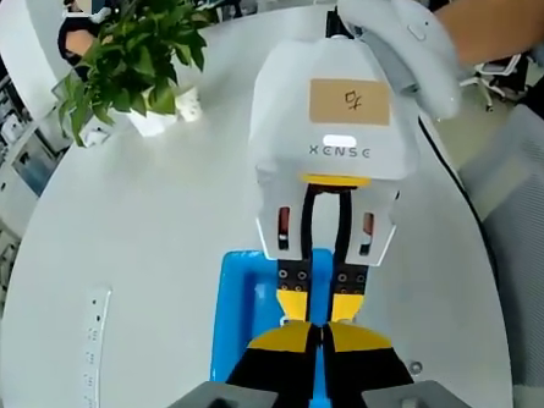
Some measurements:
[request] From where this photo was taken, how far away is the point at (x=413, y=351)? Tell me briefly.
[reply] Estimated at 21.5 cm.
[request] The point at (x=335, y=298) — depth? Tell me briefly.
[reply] Roughly 15.7 cm.
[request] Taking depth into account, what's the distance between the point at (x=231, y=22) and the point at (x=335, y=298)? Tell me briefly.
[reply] Around 163.7 cm, point to point.
